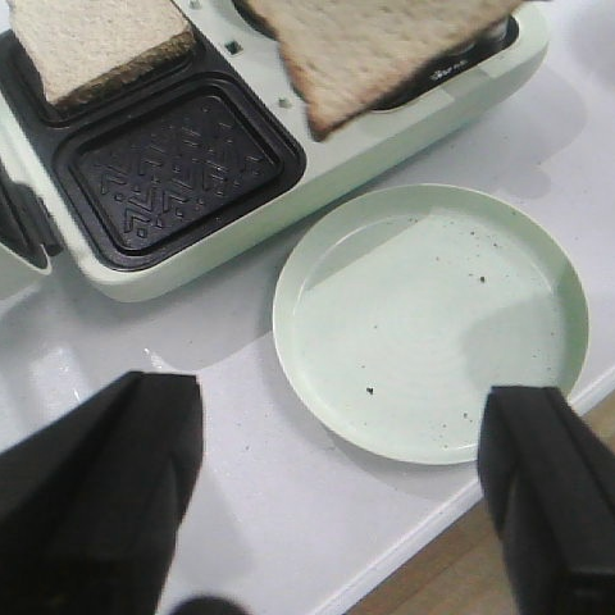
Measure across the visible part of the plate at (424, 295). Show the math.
Real size ≈ 18.3 cm
Opposite edges: (305, 403), (546, 234)
Apparent size = √((546 − 305)² + (403 − 234)²) = 294 px
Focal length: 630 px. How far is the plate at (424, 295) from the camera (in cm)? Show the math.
Distance from the camera = focal length × real size / apparent size = 630 × 18.3 / 294 = 39.2 cm
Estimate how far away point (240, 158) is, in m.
0.394
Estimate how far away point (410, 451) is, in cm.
34.2
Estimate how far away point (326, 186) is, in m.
0.390
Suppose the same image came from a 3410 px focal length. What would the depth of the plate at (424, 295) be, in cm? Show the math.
Distance from the camera = focal length × real size / apparent size = 3410 × 18.3 / 294 = 212.3 cm
